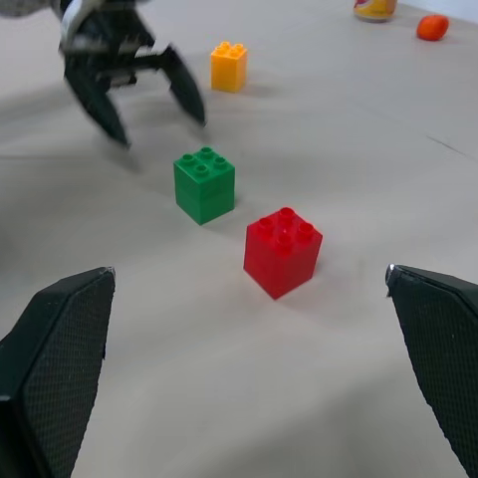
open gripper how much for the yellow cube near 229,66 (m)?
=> Approximately 0.037 m
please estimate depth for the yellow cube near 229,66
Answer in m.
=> Approximately 0.397 m
